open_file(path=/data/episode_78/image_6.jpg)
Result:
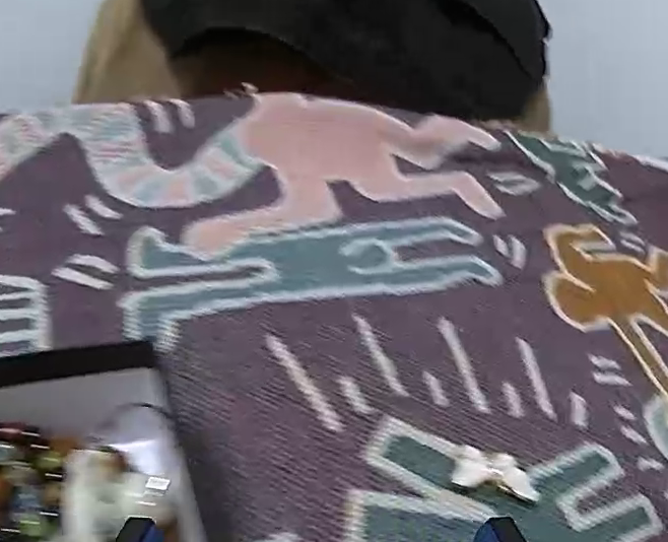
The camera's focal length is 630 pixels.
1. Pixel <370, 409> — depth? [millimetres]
About 279 mm
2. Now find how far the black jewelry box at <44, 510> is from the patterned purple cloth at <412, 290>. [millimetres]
About 235 mm
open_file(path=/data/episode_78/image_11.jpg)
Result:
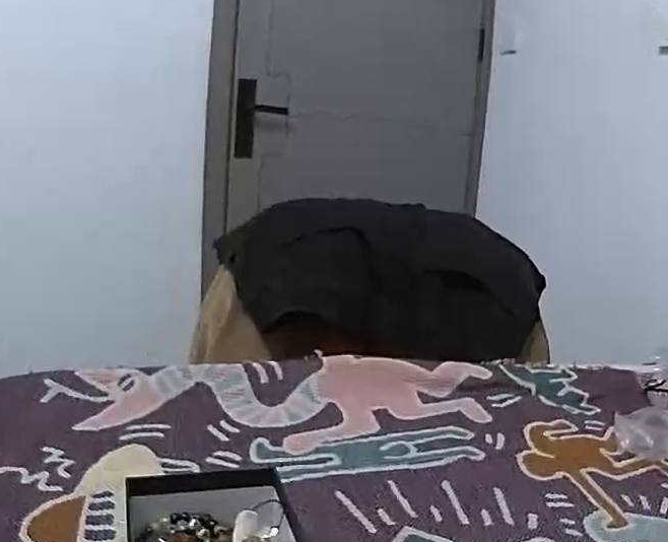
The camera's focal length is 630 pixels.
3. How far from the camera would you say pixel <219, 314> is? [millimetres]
About 860 mm
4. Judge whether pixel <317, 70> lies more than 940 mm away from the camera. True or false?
True
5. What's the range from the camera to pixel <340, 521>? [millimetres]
About 450 mm
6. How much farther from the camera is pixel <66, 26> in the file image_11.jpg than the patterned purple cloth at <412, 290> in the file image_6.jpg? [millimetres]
1241 mm
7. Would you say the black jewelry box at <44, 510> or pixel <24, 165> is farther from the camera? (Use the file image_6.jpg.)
Pixel <24, 165>
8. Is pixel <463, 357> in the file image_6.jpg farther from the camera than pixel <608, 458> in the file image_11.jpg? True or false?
False
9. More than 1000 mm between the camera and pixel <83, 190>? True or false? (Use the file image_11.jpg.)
True
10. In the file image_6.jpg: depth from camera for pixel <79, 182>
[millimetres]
About 375 mm
